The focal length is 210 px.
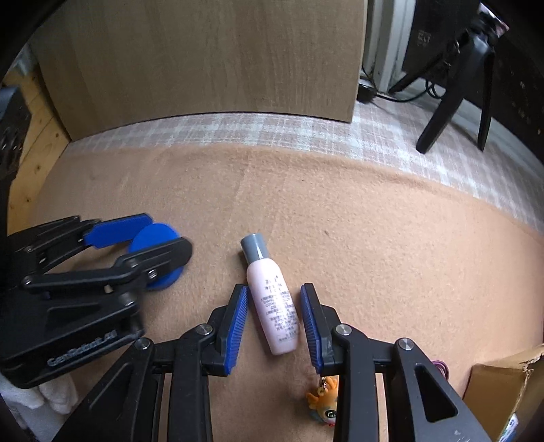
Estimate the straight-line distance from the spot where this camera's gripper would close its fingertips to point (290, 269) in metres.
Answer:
0.019

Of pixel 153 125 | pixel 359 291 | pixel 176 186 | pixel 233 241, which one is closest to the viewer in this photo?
pixel 359 291

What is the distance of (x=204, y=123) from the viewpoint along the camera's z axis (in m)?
0.200

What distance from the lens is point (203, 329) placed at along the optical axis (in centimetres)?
7.8

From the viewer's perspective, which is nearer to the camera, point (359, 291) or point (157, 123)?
point (359, 291)

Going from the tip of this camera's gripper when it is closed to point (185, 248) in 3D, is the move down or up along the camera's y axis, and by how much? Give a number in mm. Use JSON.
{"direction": "up", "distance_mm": 29}

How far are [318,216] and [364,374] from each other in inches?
4.25

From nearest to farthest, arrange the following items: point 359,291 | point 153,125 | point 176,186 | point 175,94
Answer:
point 359,291, point 176,186, point 175,94, point 153,125

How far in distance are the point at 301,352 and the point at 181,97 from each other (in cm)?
27.5

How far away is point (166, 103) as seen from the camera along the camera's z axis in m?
0.198

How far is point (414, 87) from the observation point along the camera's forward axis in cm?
20.0

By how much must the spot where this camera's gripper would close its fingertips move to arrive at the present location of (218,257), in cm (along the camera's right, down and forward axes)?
(-3.9, -2.2, 0.9)

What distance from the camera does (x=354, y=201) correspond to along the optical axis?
0.144 meters

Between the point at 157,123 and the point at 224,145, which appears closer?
the point at 224,145

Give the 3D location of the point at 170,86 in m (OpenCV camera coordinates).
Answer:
(-0.120, -0.174, 0.177)

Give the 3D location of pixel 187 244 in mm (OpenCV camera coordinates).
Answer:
(-54, 5, 126)

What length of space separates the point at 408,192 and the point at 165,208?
201 mm

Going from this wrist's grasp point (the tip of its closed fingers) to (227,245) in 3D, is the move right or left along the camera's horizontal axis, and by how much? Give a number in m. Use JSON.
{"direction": "left", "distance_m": 0.032}

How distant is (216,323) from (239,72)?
0.696 ft

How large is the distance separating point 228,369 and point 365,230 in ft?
0.391

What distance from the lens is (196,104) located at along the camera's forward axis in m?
0.197

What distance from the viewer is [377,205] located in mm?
142

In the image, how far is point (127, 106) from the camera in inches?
7.98

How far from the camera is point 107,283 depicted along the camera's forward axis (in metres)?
0.069

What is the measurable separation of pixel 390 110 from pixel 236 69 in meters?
0.179

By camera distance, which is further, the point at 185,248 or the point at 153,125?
the point at 153,125

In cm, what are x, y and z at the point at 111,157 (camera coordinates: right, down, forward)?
(-21.3, -10.4, 20.2)
